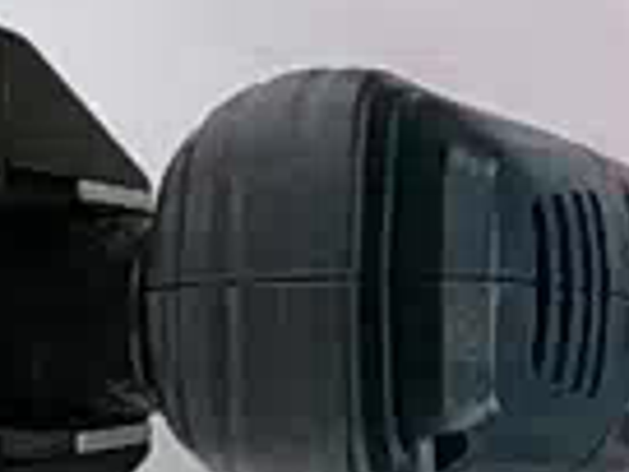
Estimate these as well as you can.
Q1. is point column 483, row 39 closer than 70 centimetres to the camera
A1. Yes

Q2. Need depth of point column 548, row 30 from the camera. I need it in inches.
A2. 13.2

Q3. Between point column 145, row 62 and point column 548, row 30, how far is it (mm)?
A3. 136

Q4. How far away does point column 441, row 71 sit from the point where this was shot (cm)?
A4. 34.3

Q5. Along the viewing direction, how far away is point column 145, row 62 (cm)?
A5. 36.1

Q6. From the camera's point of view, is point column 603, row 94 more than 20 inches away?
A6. No

